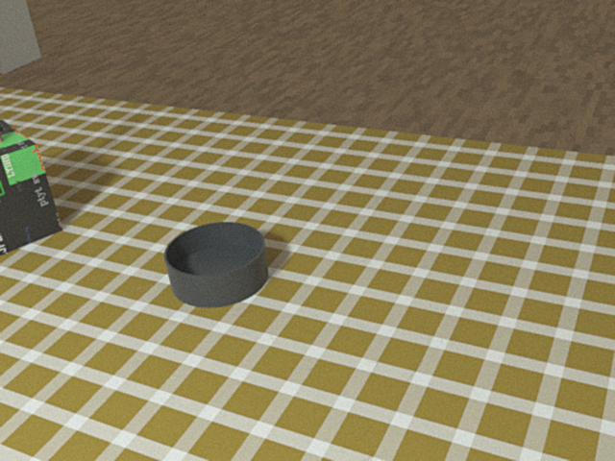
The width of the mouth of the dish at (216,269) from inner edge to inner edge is 6.3 cm.
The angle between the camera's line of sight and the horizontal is 31°.
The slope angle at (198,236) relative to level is 89°.
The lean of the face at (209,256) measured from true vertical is 90°.
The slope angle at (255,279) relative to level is 89°.
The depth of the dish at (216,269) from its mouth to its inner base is 1.8 cm.
